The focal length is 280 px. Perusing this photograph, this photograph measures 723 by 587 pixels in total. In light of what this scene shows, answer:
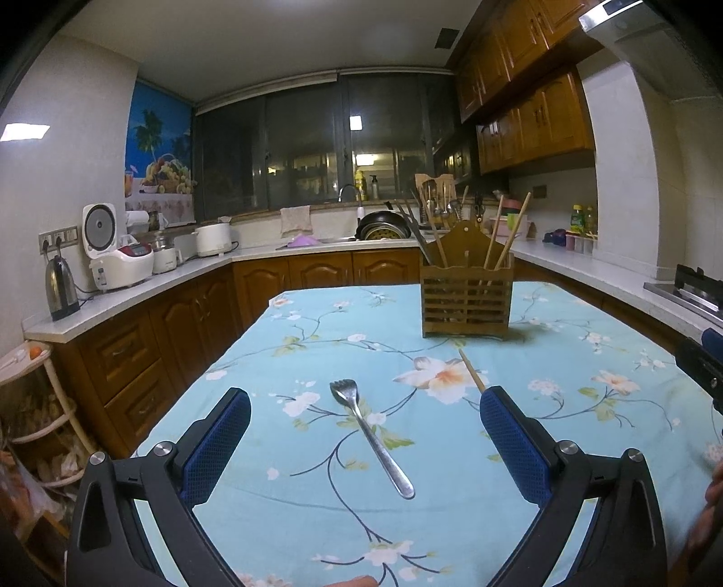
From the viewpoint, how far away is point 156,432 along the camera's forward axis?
0.736 ft

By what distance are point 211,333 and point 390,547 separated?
135.0 cm

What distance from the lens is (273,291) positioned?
150.4 cm

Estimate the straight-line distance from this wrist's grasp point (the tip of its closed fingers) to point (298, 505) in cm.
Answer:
12.9

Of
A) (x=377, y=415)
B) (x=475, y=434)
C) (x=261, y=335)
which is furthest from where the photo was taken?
(x=261, y=335)

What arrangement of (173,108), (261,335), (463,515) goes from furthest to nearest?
(173,108) > (261,335) > (463,515)

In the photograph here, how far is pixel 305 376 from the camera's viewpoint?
13.81 inches

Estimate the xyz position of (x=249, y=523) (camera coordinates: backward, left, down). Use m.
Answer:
(-0.147, 0.086, 0.157)

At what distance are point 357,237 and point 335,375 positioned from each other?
1.351 metres

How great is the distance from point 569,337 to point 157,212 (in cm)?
210.3

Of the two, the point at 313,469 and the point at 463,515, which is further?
the point at 313,469

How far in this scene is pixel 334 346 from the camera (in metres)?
0.432

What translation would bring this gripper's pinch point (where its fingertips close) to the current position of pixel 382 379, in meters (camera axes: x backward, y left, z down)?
(-0.206, -0.021, 0.050)

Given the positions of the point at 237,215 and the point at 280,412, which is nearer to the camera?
the point at 280,412

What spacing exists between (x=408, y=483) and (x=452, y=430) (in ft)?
0.248

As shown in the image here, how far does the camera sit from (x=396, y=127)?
1815 millimetres

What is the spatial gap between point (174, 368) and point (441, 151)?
221.7 centimetres

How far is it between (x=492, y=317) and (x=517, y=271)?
78.5cm

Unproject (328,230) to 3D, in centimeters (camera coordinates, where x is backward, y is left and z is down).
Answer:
(-191.4, 26.6, -56.9)

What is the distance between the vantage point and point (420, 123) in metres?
1.797

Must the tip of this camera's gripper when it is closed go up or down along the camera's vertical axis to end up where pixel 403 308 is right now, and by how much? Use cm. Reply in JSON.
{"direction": "up", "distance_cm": 3.8}

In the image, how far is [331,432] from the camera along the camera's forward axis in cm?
25.1

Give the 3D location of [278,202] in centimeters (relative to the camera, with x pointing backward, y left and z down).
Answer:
(-200.6, 69.3, -84.4)

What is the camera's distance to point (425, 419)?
0.259 m

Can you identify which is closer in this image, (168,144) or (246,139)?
(168,144)

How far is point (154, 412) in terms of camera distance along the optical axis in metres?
0.755

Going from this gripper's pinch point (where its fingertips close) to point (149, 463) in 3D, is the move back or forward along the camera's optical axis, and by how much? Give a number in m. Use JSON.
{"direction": "back", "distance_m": 0.078}
